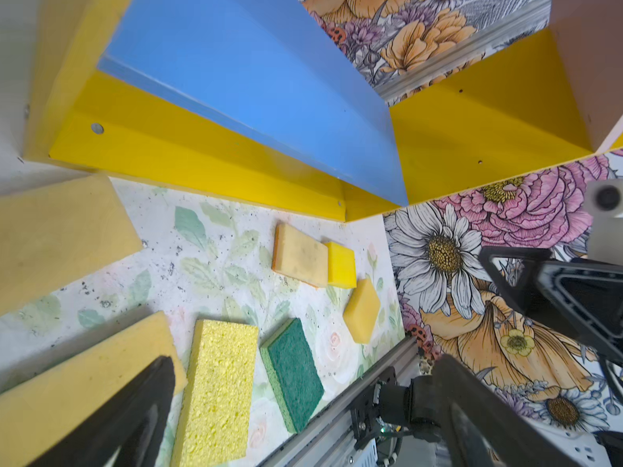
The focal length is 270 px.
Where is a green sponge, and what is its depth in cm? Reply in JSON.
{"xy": [287, 355], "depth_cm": 35.7}
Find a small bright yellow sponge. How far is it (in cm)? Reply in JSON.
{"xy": [361, 312], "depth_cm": 52.9}
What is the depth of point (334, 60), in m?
0.37
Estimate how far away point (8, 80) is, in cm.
21.1
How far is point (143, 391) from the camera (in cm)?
7.7
